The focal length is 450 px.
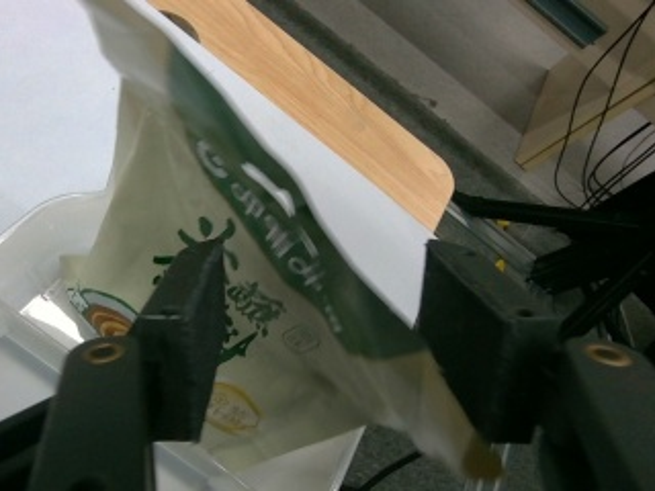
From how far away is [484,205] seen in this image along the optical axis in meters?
1.196

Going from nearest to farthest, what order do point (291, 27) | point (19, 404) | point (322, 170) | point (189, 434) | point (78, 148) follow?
point (189, 434) < point (19, 404) < point (78, 148) < point (322, 170) < point (291, 27)

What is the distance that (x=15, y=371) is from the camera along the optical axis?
18.3 centimetres

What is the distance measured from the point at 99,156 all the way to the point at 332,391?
0.187 m

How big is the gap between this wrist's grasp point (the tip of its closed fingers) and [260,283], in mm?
24

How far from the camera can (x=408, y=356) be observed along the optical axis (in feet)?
0.247

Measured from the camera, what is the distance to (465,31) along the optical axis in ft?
5.205

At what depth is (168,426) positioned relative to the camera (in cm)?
7.3

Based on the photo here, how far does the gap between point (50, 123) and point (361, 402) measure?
0.728 ft

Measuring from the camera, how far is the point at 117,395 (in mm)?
56

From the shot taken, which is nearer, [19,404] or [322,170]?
[19,404]

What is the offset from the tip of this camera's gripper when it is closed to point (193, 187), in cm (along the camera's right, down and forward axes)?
(-3.7, -2.5, 1.3)

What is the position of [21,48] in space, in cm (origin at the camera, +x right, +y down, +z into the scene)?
(-17.7, -11.4, 23.9)

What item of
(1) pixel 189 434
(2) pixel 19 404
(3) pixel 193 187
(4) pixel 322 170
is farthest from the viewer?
(4) pixel 322 170

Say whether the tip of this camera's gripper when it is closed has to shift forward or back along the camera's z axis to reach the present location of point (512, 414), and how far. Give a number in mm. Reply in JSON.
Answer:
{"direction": "back", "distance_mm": 36}

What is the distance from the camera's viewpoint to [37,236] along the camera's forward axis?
0.640 ft

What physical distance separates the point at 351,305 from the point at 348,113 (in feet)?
0.935

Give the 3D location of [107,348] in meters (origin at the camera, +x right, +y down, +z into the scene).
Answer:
(-0.034, 0.016, 0.065)

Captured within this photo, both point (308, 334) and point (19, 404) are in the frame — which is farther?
point (19, 404)

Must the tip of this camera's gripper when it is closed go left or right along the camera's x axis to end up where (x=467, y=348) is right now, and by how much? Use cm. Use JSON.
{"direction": "right", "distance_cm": 2.7}

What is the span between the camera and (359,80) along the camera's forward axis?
1.271 meters

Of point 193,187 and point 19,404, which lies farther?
point 19,404

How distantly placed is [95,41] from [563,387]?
301 millimetres

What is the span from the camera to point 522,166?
140.2cm

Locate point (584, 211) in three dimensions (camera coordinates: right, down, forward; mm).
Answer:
(585, -78, 1075)

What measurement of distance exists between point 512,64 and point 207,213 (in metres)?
1.772

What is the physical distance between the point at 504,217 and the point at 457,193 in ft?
0.441
